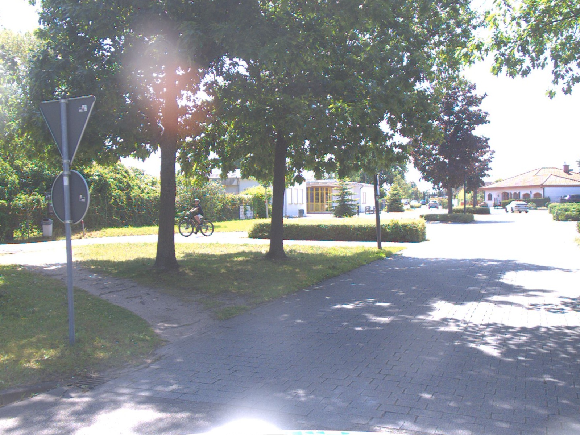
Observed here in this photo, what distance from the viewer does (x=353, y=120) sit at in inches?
450

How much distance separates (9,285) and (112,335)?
196 inches

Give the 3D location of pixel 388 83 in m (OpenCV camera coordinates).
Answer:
(2.18, -2.82, 13.02)

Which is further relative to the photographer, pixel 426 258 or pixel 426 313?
pixel 426 258

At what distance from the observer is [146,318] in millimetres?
8364

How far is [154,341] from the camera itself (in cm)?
697

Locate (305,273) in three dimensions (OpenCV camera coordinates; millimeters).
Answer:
(341, 1185, 12995)

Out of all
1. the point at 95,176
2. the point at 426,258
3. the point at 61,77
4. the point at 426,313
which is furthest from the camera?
the point at 95,176

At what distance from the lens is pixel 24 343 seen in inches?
263

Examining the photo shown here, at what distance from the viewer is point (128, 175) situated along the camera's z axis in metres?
31.5

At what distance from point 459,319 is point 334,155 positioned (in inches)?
341

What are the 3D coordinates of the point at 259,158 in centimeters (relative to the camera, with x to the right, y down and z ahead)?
(-84, -155, 1623)

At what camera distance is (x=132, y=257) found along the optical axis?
16.2 metres

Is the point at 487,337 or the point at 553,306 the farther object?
the point at 553,306

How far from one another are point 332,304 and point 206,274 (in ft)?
12.9

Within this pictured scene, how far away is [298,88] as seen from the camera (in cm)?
1248

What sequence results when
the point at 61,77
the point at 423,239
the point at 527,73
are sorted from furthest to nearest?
the point at 423,239 > the point at 527,73 > the point at 61,77

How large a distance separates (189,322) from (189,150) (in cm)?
975

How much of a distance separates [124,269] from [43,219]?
1373cm

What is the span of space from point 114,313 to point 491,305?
18.6 feet

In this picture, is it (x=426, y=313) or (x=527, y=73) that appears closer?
(x=426, y=313)

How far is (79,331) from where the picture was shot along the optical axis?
23.9ft

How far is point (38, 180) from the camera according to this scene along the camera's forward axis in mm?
27884
